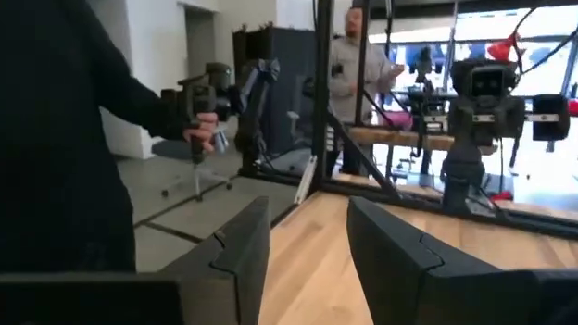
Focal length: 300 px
> Nearer to camera: the spot at pixel x=123, y=160, or the spot at pixel x=155, y=208? Tell me briefly.
The spot at pixel x=155, y=208.
> How far away does the spot at pixel x=556, y=260 sit from the point where this was shot? Tell me briefly.
It's roughly 57 centimeters from the lens.
> Which is at a greater distance from the camera, the spot at pixel x=379, y=303 or the spot at pixel x=550, y=168? Tell me briefly.
The spot at pixel x=550, y=168, I'd say.
